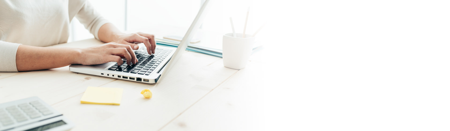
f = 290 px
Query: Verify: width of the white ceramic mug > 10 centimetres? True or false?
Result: False.
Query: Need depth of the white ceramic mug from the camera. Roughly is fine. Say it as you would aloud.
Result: Eighty-three centimetres.
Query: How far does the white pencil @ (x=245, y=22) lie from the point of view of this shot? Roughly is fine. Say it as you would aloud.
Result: Eighty-four centimetres.
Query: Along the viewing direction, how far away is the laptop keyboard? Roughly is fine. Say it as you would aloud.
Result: Seventy-eight centimetres.
